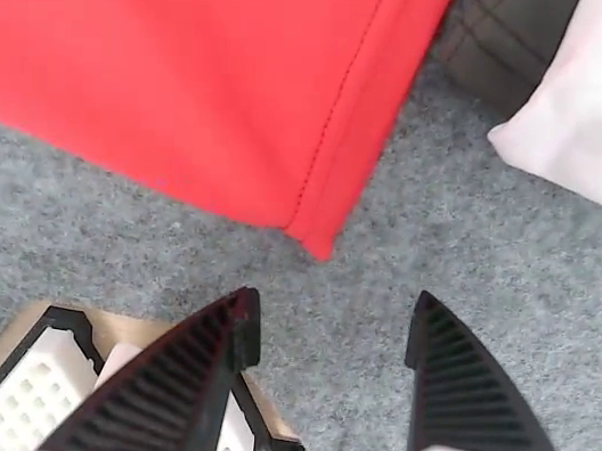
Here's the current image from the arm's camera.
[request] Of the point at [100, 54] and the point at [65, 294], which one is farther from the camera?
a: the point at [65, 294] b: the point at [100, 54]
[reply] a
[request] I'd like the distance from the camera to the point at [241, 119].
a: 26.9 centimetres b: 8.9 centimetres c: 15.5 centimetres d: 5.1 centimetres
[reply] c
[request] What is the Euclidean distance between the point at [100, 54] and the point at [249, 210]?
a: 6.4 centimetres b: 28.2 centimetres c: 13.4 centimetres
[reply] a
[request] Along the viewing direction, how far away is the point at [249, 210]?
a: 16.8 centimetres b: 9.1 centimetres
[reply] a
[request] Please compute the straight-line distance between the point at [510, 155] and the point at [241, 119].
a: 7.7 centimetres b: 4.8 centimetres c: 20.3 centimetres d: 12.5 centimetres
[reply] a
